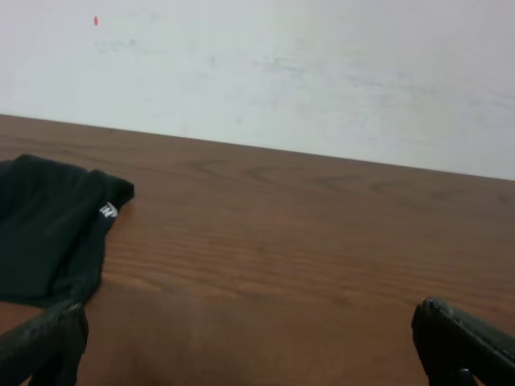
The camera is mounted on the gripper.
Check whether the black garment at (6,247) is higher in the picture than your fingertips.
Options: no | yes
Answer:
yes
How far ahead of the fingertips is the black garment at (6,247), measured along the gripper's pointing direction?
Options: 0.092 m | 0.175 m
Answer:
0.175 m
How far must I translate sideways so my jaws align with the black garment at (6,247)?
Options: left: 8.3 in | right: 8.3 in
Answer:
left: 8.3 in
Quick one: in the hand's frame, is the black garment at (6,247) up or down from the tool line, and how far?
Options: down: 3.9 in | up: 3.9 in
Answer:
down: 3.9 in
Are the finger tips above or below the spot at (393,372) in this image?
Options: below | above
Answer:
above
